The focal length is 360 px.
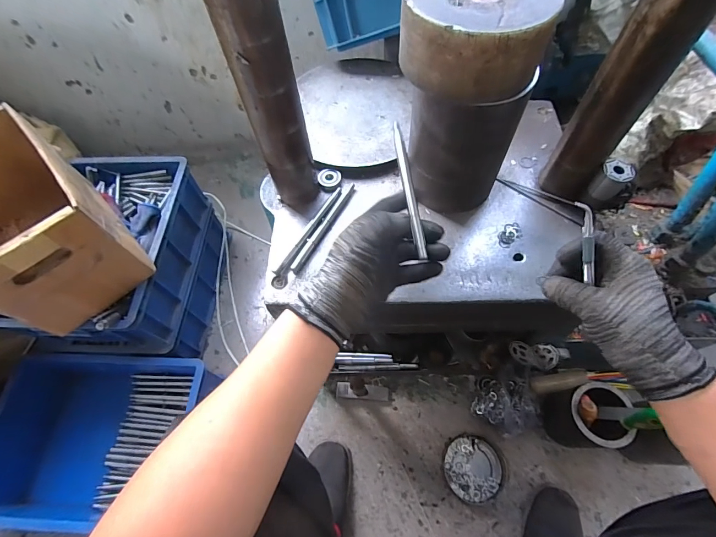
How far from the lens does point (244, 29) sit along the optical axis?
0.33 meters

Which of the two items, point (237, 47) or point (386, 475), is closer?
point (237, 47)

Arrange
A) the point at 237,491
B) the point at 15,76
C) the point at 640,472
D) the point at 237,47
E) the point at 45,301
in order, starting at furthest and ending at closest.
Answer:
the point at 15,76 > the point at 640,472 > the point at 45,301 > the point at 237,47 > the point at 237,491

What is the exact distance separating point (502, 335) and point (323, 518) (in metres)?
0.48

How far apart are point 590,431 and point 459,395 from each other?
0.836 feet

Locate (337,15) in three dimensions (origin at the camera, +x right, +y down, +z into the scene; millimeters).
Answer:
(-34, -423, 601)

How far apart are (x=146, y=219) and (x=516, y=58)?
721 mm

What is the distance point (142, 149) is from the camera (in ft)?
4.00

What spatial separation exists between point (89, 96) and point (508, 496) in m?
1.48

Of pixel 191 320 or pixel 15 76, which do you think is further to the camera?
pixel 15 76

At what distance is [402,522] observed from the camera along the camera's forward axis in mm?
716

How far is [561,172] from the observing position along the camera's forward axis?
0.49 meters

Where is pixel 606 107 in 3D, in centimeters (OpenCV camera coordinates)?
(28.1, -18.2, 39.9)

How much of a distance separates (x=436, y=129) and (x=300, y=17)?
0.68 metres

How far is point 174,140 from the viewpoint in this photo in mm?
1178

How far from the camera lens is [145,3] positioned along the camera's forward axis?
0.86 meters

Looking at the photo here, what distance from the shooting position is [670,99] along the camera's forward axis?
57.2 cm

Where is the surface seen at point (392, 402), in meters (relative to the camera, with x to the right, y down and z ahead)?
(0.078, 0.303, 0.814)

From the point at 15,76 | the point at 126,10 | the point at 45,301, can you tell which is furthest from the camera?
the point at 15,76

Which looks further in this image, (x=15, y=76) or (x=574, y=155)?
(x=15, y=76)

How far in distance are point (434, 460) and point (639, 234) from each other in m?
0.58

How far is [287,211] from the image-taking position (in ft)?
1.79

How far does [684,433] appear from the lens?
0.996 feet
